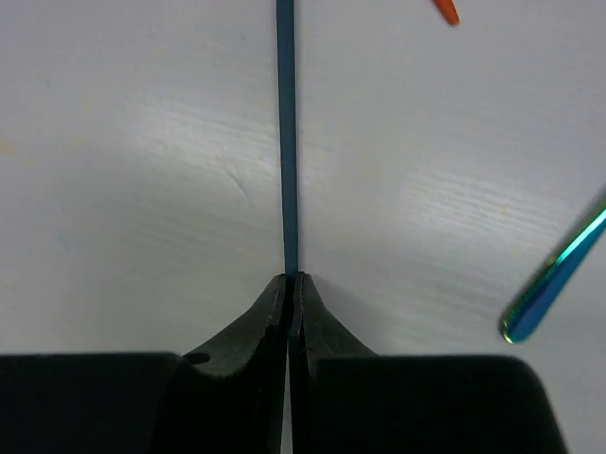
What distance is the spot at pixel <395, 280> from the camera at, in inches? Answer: Around 5.9 inches
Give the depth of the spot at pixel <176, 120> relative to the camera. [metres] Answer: Around 0.156 metres
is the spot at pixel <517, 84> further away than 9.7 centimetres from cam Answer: Yep
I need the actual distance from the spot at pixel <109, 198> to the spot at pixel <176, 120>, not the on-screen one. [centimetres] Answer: Around 4.2 centimetres
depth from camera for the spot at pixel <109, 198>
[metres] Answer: Around 0.159 metres
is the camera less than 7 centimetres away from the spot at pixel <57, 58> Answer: Nope
